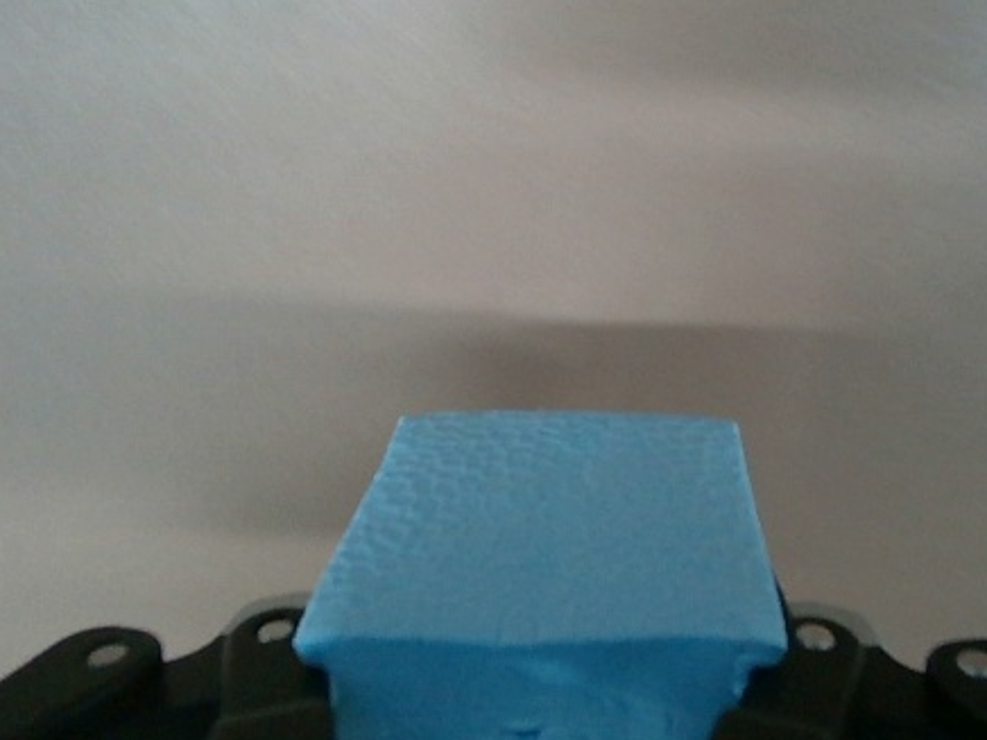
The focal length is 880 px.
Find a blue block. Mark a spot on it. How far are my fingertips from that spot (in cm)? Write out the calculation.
Where the fingertips would meet: at (565, 588), depth ≈ 16.4 cm
Blue block: at (546, 607), depth ≈ 10.5 cm
Forward = object depth − fingertip depth = 10.5 − 16.4 = -5.9 cm
Right of the fingertips ≈ 0.1 cm
Down from the fingertips ≈ -2.0 cm
Straight-line distance = √(forward² + right² + down²) = √((-5.9)² + 0.1² + (-2.0)²) = 6.2 cm
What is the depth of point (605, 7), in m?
0.180
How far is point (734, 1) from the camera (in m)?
0.180
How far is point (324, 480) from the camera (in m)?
0.211
